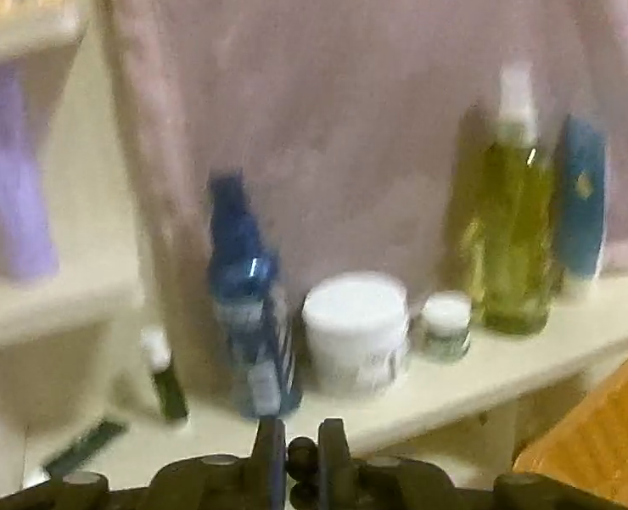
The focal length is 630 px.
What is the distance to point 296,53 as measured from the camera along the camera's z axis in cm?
33.2

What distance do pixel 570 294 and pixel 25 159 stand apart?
0.368 m

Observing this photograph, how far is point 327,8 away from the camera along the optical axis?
32.6cm

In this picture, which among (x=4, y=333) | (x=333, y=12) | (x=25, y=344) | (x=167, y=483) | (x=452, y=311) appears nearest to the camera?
(x=167, y=483)

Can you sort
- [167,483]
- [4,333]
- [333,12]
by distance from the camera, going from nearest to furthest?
[167,483]
[4,333]
[333,12]

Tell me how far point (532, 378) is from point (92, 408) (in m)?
0.285

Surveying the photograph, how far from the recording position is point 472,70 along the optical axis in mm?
366

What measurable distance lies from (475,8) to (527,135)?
8.2cm

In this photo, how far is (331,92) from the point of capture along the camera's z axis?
347mm

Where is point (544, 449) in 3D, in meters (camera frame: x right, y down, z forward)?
(0.146, 0.121, 0.368)

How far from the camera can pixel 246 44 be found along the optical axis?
32.2cm

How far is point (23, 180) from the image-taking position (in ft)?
0.910

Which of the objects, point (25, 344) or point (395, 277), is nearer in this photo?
point (25, 344)

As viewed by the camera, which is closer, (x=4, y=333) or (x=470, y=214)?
(x=4, y=333)

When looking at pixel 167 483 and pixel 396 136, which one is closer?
pixel 167 483

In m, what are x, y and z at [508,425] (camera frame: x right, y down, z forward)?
(0.135, 0.117, 0.413)

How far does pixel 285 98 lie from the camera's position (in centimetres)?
34.1

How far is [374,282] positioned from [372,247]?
22mm

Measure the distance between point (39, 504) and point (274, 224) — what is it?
292 mm

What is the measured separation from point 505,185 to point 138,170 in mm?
214

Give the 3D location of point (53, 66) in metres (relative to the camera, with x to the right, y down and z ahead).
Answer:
(-0.138, -0.101, 0.307)

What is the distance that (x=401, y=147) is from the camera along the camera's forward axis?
373 mm

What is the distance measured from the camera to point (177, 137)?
1.088ft
